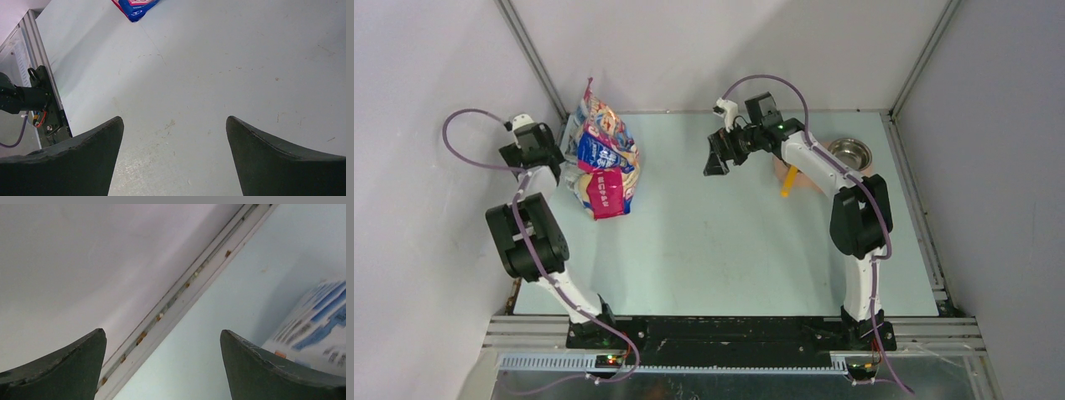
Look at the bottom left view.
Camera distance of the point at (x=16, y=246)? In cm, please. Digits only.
9.7
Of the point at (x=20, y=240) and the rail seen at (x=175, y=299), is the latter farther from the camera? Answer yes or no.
yes
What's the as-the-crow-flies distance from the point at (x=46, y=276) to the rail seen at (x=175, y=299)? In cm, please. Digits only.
22.1
